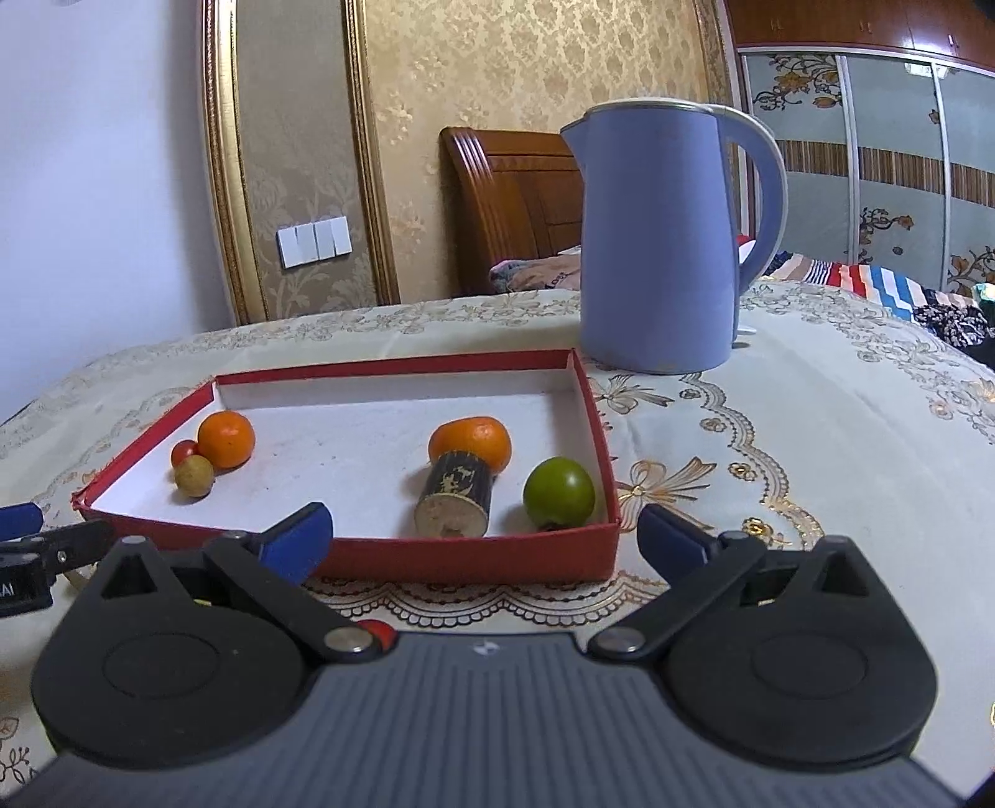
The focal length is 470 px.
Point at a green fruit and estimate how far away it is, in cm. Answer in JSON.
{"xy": [558, 495], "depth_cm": 20.5}
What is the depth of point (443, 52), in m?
1.086
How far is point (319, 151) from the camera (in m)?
0.930
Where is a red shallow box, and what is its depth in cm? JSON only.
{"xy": [343, 433], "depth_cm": 32.8}
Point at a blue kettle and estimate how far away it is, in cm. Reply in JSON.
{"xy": [665, 279], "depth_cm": 34.9}
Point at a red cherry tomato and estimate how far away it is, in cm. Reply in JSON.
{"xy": [188, 447], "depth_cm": 28.5}
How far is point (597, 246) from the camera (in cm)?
38.4
